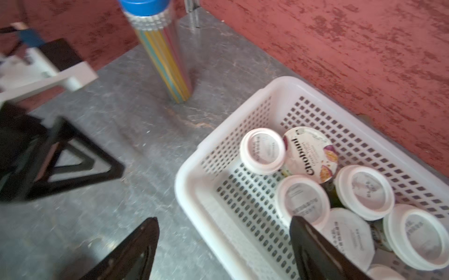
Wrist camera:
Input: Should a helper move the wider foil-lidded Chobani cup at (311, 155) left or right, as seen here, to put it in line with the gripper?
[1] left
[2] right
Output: [1]
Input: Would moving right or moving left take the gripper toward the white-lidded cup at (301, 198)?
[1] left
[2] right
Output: [2]
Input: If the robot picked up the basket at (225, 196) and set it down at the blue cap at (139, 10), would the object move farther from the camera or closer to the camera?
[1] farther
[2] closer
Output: [2]
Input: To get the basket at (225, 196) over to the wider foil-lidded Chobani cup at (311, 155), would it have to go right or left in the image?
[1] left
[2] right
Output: [2]
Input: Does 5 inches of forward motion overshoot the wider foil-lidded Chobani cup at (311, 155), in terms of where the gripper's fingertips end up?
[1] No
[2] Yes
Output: [1]
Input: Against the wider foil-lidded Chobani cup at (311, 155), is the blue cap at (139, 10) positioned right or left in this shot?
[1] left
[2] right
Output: [1]
